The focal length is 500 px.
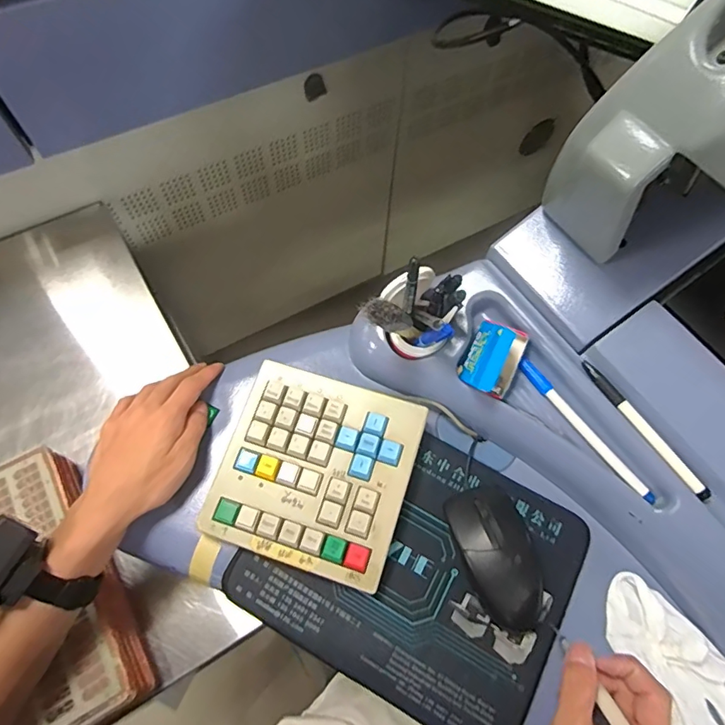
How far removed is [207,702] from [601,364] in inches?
39.55

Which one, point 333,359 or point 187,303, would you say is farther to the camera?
point 187,303

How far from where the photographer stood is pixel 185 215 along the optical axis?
814 millimetres

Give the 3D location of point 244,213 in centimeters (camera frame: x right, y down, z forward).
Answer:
(-20.5, -26.0, 87.6)

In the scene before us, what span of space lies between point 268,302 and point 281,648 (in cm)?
70.7

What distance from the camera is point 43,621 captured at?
381mm

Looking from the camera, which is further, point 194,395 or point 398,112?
point 398,112

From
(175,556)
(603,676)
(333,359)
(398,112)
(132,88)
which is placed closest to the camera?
(603,676)

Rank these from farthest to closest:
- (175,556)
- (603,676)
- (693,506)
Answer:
1. (175,556)
2. (693,506)
3. (603,676)

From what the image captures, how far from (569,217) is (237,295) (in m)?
0.718

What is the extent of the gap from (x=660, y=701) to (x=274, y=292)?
2.946 feet

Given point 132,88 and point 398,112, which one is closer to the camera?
point 132,88

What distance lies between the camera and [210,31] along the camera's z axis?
0.535 m

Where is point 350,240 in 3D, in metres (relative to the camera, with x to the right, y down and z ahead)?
(-0.026, -0.255, 1.056)

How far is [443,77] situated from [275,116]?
29.7 centimetres

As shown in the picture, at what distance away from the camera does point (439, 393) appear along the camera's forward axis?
449mm

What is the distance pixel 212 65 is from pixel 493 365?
46.4 centimetres

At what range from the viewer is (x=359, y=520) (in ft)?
1.326

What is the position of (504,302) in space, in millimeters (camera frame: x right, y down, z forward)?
(128, -54, 452)

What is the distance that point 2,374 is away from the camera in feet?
1.912

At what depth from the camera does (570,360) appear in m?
0.426

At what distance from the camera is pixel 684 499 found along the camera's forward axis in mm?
383

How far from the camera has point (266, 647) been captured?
3.324ft
